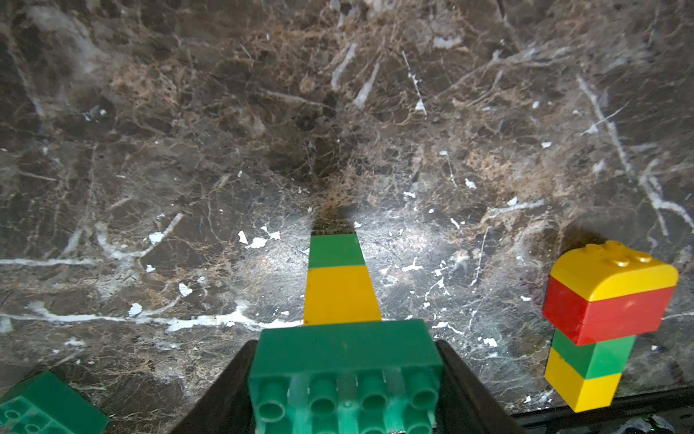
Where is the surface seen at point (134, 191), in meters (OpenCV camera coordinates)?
(-0.125, -0.015, 0.145)

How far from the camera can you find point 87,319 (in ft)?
0.56

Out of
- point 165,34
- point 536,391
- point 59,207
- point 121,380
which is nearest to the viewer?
point 165,34

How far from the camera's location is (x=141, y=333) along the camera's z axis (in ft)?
0.59

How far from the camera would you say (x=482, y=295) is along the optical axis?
7.72 inches

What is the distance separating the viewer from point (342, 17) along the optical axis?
4.94 inches

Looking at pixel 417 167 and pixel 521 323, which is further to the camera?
pixel 521 323

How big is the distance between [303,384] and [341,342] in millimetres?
17

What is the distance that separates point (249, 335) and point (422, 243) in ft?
0.48

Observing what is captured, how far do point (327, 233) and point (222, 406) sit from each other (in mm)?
110

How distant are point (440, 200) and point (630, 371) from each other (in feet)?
0.95

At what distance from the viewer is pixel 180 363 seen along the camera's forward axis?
0.19 metres

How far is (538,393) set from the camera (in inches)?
9.74

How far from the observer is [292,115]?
0.14 metres

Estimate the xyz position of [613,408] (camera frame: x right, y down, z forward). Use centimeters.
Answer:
(29.2, 19.4, 26.2)

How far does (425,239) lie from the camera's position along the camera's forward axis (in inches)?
6.85

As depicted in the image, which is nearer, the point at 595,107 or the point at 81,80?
the point at 81,80
